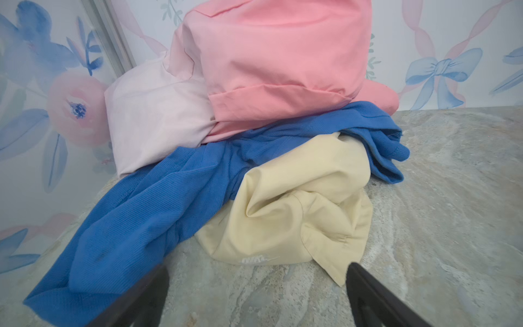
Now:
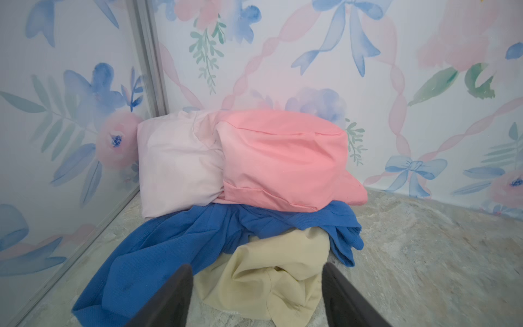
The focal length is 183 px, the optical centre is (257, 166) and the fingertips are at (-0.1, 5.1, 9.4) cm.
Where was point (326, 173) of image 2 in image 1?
[349, 30]
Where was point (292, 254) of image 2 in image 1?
[324, 162]
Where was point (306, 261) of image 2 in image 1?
[344, 168]
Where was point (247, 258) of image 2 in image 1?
[261, 183]
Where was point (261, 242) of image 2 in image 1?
[276, 158]
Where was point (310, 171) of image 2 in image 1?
[325, 32]
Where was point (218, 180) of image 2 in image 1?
[206, 110]
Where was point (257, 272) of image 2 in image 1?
[279, 199]
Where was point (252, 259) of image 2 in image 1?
[269, 182]
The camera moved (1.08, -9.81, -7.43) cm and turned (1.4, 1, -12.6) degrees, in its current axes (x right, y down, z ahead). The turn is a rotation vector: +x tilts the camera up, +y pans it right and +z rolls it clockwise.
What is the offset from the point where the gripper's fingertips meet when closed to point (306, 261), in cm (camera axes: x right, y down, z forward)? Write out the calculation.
In image 1: (344, 168)
Lens distortion: small, but non-square pixels can throw off triangulation
Estimated depth ≈ 25.4 cm
Right of the camera ≈ 6.7 cm
Down from the camera ≈ 12.3 cm
From the fingertips = (right, down, depth) - fingertips = (6.7, 12.3, 25.4) - (-0.1, 5.1, 9.4) = (6.8, 7.2, 16.0) cm
Is that point where the fingertips would close? no
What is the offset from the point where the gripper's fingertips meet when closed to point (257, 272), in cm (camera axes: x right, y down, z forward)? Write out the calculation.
In image 1: (279, 199)
Lens distortion: small, but non-square pixels can throw off triangulation
Estimated depth ≈ 25.0 cm
Right of the camera ≈ 0.0 cm
Down from the camera ≈ 13.5 cm
From the fingertips = (right, down, depth) - fingertips = (0.0, 13.5, 25.0) - (-0.1, 5.1, 9.4) = (0.1, 8.4, 15.6) cm
Is that point where the fingertips would close? no
